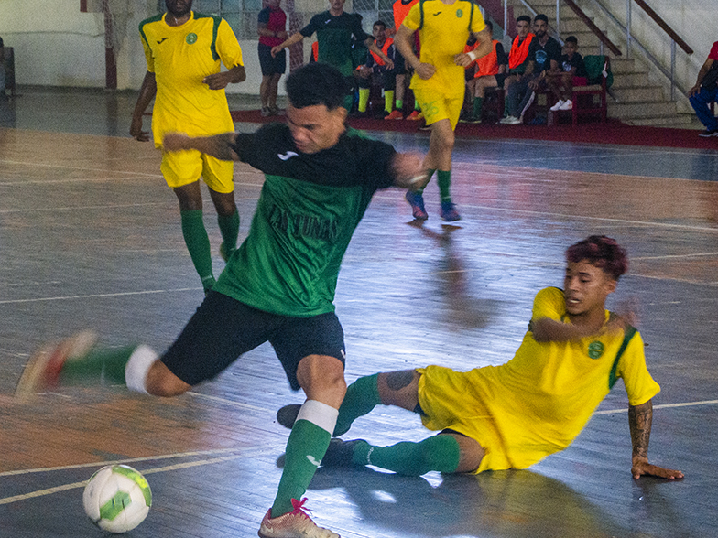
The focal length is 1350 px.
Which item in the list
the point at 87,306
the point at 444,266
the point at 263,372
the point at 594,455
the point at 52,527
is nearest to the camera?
the point at 52,527

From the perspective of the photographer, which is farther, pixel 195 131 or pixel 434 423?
pixel 195 131

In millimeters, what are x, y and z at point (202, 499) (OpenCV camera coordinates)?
(-543, 801, 4690)

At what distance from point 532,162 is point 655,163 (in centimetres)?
161

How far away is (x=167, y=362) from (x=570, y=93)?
20.2 m

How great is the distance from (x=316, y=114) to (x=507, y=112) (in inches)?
828

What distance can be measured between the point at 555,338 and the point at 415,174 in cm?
82

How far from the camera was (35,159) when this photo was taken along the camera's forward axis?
18634 millimetres

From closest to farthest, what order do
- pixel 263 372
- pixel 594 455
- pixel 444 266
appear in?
pixel 594 455, pixel 263 372, pixel 444 266

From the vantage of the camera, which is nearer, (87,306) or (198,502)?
(198,502)

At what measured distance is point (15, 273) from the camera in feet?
31.3

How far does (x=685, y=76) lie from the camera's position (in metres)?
25.6

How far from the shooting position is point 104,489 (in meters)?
4.32

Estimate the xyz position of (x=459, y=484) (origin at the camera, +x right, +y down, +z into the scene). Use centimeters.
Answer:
(36, 78, 489)

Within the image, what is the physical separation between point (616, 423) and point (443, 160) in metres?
5.92

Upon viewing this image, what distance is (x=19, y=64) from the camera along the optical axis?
147 ft

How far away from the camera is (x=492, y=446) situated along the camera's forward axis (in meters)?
5.00

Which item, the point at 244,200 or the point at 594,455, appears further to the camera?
the point at 244,200

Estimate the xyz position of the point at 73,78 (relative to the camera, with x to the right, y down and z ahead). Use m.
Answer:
(-8.97, -6.00, 42.65)

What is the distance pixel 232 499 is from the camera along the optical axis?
4.69 m

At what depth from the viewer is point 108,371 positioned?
15.6ft

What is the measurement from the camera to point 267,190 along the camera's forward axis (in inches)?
185

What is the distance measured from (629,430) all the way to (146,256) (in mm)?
5592
